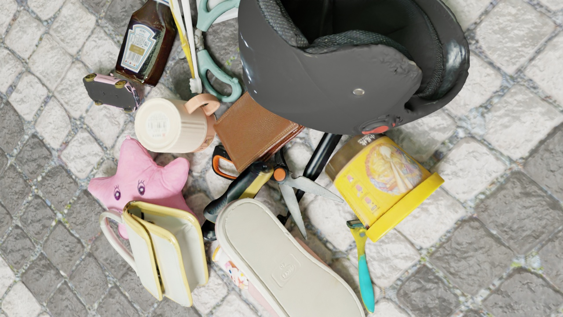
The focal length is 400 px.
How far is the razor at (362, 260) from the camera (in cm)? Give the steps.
Edges: (355, 219), (373, 312)
Actual size across the view ~ 13.4 cm
Size in the image = sqrt((373 - 355)**2 + (312 - 219)**2) = 95 px
Depth = focal length * actual size / size in the image = 400 * 13.4 / 95 = 56.4 cm
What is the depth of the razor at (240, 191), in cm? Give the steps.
Edges: (268, 163), (202, 236)
Actual size across the view ~ 14.4 cm
Size in the image = sqrt((268 - 202)**2 + (236 - 163)**2) = 98 px
Depth = focal length * actual size / size in the image = 400 * 14.4 / 98 = 58.8 cm
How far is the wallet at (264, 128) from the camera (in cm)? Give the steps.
Edges: (238, 173), (298, 124)
Actual size across the view ~ 11.4 cm
Size in the image = sqrt((298 - 238)**2 + (173 - 124)**2) = 77 px
Depth = focal length * actual size / size in the image = 400 * 11.4 / 77 = 59.2 cm
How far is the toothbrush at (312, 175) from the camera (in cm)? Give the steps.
Edges: (333, 133), (282, 223)
Actual size across the view ~ 15.3 cm
Size in the image = sqrt((333 - 282)**2 + (223 - 133)**2) = 103 px
Depth = focal length * actual size / size in the image = 400 * 15.3 / 103 = 59.4 cm
